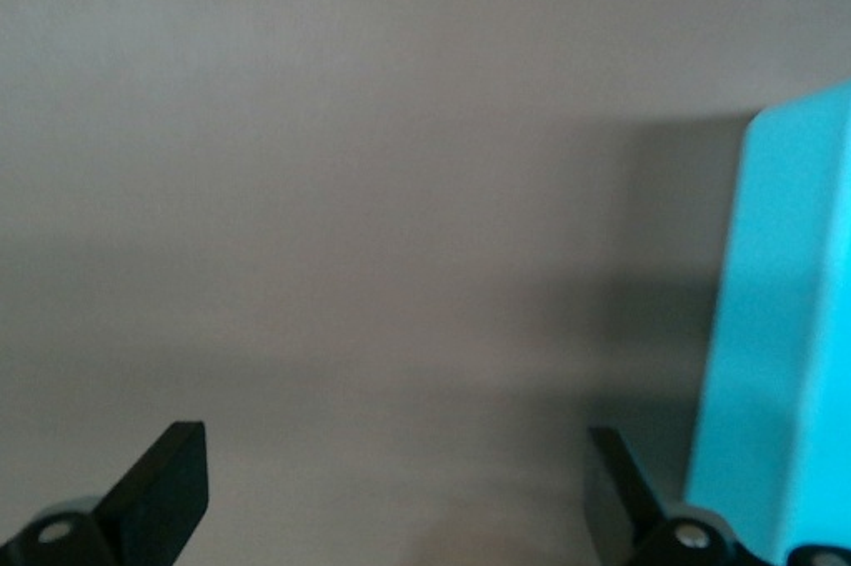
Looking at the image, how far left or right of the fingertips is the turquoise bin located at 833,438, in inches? right 7.9 inches
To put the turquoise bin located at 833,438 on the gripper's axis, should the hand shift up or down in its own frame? down
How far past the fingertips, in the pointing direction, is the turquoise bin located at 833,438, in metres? about 0.137 metres
